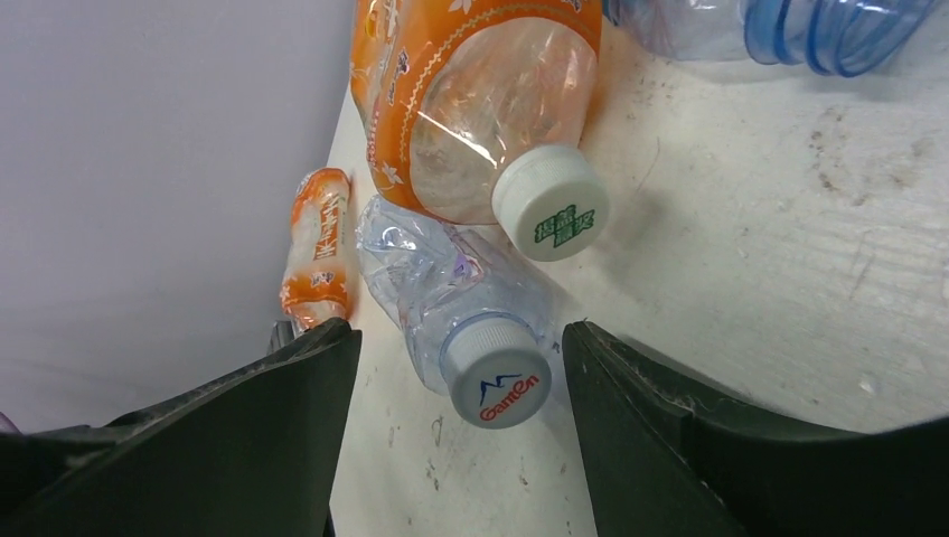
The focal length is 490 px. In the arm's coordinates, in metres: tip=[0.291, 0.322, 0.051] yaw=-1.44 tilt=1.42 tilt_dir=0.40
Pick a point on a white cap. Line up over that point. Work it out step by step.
White cap: at (548, 198)
Going straight down, the gripper lands at: (462, 327)
Error right in the image ≈ 0.042 m
Error up in the image ≈ 0.025 m
Image right, in the arm's axes = (cos(yaw), sin(yaw)) = (cos(-1.44), sin(-1.44)) = (0.130, -0.991)
Image up, in the arm's axes = (-sin(yaw), cos(yaw)) = (0.991, 0.130)
Move = error right * image right + error up * image up = 0.042 * (0.130, -0.991) + 0.025 * (0.991, 0.130) = (0.030, -0.038) m
Goal = tip + move = (0.291, 0.322) + (0.030, -0.038) = (0.321, 0.284) m
Distance to move = sqrt(0.030^2 + (-0.038)^2) = 0.048 m
Lined up already (within 0.02 m)? 0.048 >= 0.02, so no
